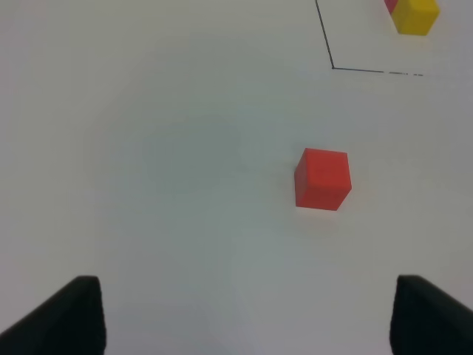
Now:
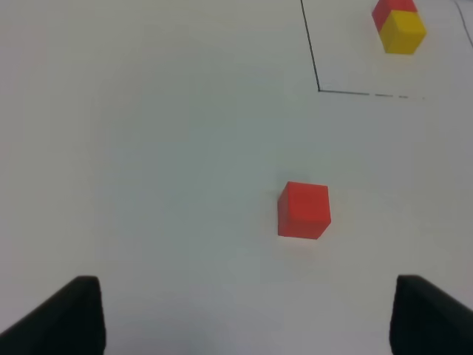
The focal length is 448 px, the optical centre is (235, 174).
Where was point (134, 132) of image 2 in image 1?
[146, 107]
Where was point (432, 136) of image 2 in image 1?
[450, 111]
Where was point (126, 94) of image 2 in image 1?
[137, 72]
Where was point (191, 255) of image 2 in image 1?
[206, 225]
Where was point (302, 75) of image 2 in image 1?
[315, 54]
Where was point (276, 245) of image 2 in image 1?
[294, 215]
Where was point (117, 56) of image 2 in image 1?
[127, 37]
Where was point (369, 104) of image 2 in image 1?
[384, 81]
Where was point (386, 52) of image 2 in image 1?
[398, 32]
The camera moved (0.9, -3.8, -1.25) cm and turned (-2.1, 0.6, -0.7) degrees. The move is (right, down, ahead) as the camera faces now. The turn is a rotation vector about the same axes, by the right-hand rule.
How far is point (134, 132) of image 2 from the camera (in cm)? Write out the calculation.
Match in image 1: (146, 107)
Lens distortion: small
Without the rotation = (146, 107) rotated by (2.1, -0.6, 0.7) degrees = (141, 89)
Shift in y = 89 - 132 = -43 px
Pixels from centre = 89 - 174 = -85 px
Depth = (focal length * move down - pixels from centre * move ahead) / shift = (448 * (-3.8) - (-85) * (-1.25)) / (-43) = (-1702.4 - 106.25) / (-43) = -1808.65 / (-43) = 42.1 cm
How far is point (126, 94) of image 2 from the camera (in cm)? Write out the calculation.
Match in image 1: (137, 72)
Lens distortion: small
Without the rotation = (137, 72) rotated by (2.1, -0.6, 0.7) degrees = (133, 53)
Shift in y = 53 - 94 = -41 px
Pixels from centre = 53 - 174 = -121 px
Depth = (focal length * move down - pixels from centre * move ahead) / shift = (448 * (-3.8) - (-121) * (-1.25)) / (-41) = (-1702.4 - 151.25) / (-41) = -1853.65 / (-41) = 45.2 cm
